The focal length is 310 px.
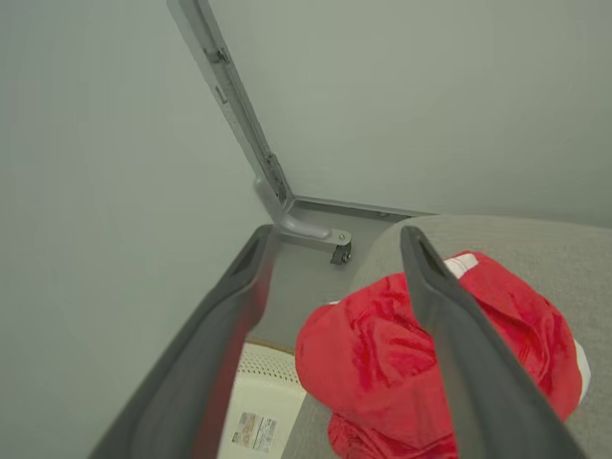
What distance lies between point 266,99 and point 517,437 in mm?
765

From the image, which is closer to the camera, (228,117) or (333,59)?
(333,59)

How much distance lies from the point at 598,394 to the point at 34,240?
2.057 feet

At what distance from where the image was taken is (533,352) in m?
0.23

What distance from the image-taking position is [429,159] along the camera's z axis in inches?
24.72

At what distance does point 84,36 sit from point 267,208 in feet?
1.61

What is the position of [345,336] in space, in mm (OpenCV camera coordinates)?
(36, 97, 283)

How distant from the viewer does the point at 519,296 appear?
26.3 centimetres

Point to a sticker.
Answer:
[256,431]

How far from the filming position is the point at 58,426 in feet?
1.58

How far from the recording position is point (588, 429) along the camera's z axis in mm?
203

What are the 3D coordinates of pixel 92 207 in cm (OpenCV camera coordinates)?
(-31.8, -3.3, 47.7)

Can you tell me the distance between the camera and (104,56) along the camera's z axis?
17.72 inches

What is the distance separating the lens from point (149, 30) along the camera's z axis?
1.629ft

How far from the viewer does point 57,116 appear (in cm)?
41.8

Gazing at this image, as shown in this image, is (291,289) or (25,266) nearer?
(25,266)

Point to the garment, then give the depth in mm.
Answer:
[368,363], 251 mm

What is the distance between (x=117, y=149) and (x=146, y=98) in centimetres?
9.9
